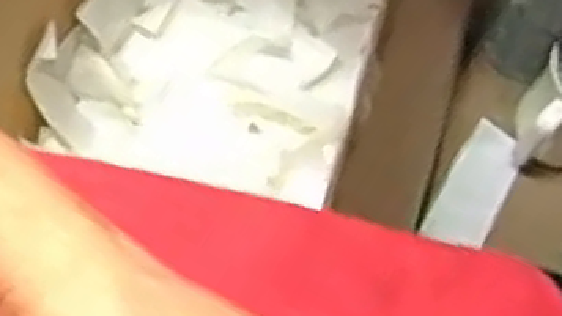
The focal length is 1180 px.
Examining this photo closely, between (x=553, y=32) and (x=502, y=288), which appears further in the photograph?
(x=553, y=32)

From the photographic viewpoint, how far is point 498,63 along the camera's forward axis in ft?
3.376

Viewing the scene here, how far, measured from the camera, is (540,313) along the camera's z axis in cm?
42.2

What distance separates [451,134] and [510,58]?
0.094 metres

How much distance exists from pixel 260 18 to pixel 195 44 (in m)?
0.071

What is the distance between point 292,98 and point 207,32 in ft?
0.358

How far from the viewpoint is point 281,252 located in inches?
17.17

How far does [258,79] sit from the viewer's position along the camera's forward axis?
114.6 centimetres

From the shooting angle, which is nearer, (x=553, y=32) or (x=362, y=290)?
(x=362, y=290)

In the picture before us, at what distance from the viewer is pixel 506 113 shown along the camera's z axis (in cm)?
102.8

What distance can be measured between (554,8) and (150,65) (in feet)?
1.319

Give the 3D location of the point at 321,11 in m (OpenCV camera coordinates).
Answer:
(0.043, -0.152, 1.227)

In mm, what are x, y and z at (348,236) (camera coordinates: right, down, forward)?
(25, 29, 435)

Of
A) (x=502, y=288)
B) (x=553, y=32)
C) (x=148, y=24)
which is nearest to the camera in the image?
(x=502, y=288)

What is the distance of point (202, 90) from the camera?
1.146 m

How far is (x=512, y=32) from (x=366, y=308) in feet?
2.032

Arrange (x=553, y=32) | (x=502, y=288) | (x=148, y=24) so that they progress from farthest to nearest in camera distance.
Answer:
(x=148, y=24)
(x=553, y=32)
(x=502, y=288)

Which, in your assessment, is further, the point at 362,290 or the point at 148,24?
the point at 148,24

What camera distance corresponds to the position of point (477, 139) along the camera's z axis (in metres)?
1.020

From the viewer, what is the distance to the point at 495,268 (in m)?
0.436

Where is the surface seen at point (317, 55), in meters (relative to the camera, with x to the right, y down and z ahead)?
(0.036, -0.101, 1.160)

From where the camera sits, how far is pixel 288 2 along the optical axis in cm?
117.6

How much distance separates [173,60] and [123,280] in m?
0.862
